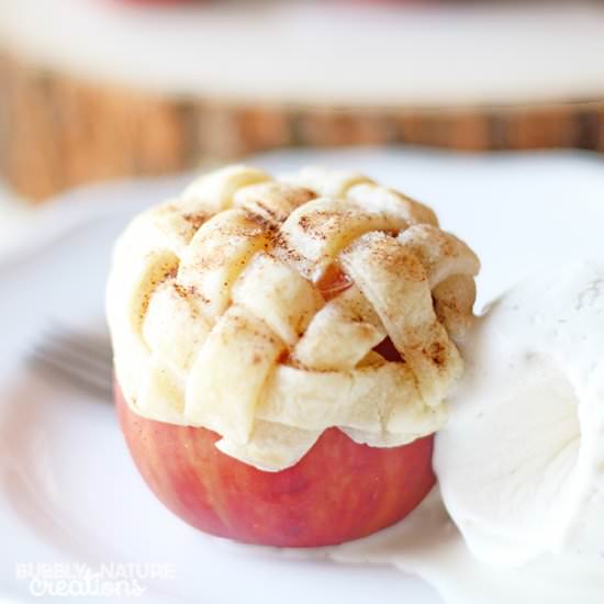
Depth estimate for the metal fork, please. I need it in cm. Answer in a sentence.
Looking through the camera, the metal fork is about 45.8 centimetres away.
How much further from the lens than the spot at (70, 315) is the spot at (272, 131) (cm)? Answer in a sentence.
The range offset of the spot at (272, 131) beyond the spot at (70, 315) is 13.5 centimetres.
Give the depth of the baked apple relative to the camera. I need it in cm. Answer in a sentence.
Relative to the camera, the baked apple sits at a depth of 34.7 centimetres.
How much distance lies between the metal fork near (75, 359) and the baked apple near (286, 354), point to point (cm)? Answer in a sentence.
Between the metal fork near (75, 359) and the baked apple near (286, 354), the distance is 12.4 centimetres.
